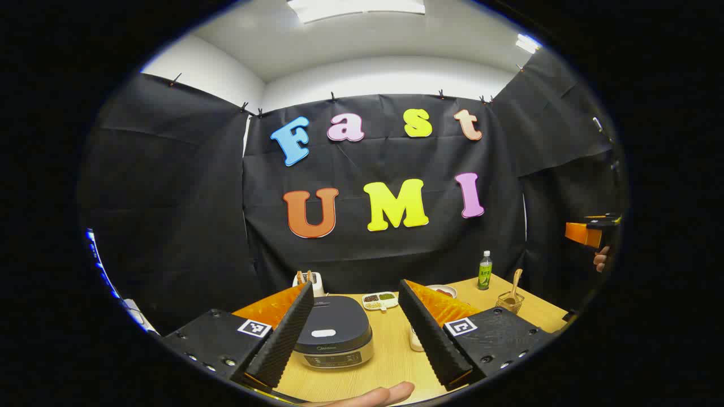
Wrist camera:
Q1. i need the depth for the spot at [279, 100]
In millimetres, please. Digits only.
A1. 1208

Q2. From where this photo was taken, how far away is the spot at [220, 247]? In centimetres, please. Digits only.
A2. 71.1

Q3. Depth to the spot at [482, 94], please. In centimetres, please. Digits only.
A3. 88.1

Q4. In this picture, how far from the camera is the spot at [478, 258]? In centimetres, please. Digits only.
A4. 81.7

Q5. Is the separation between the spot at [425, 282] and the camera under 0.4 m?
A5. no

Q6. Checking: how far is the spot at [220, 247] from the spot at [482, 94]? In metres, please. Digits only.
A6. 2.090

